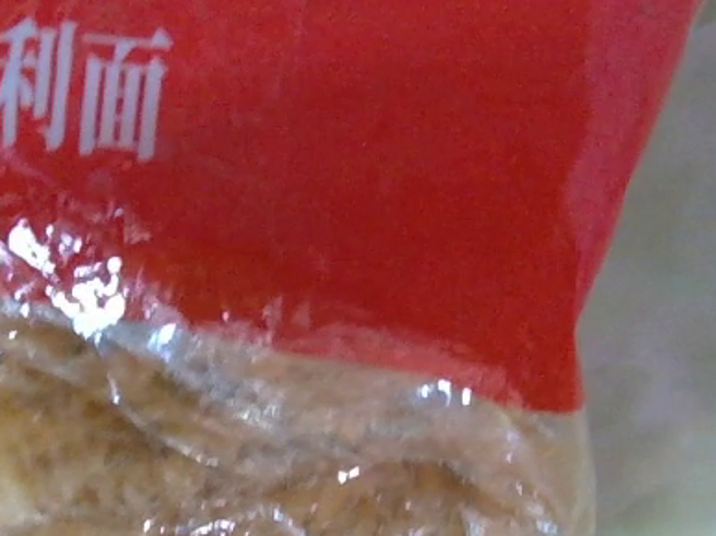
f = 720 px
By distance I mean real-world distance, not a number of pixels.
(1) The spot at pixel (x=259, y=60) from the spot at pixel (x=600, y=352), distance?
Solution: 7.7 cm
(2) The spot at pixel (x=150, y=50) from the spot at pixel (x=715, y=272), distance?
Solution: 9.1 cm
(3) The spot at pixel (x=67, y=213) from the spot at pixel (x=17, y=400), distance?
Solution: 3.1 cm
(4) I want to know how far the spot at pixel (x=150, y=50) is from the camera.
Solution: 7.4 cm
